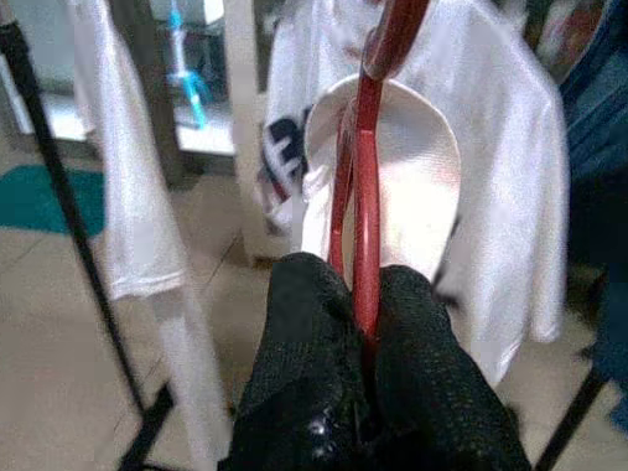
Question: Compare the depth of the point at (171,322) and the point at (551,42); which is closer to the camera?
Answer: The point at (171,322), I think.

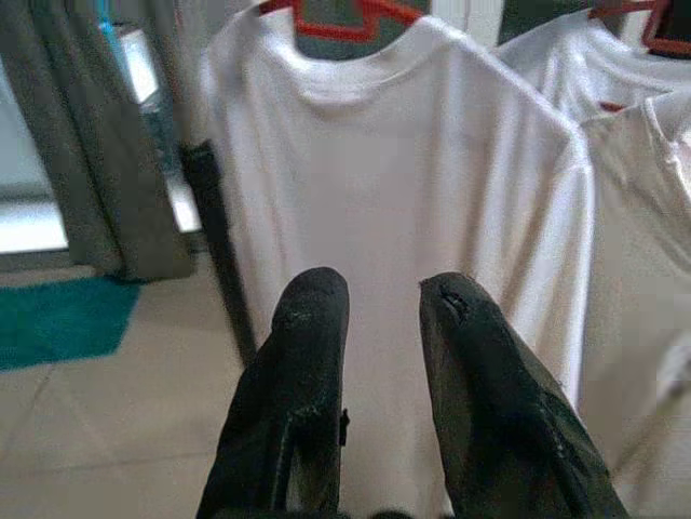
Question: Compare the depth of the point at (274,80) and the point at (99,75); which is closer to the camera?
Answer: The point at (274,80), I think.

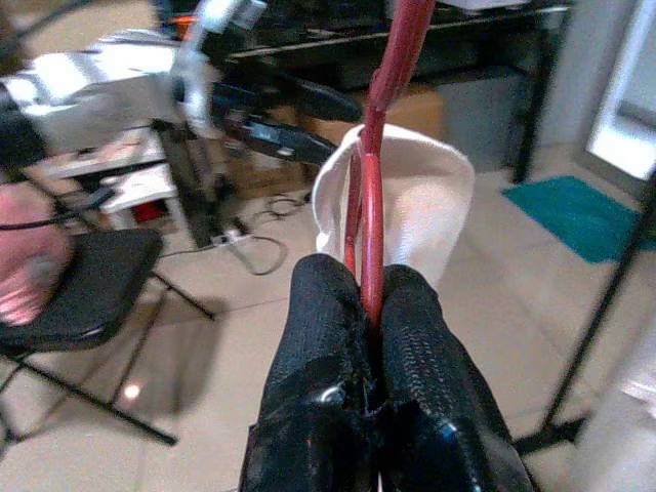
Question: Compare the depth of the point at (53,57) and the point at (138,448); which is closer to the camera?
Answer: The point at (53,57), I think.

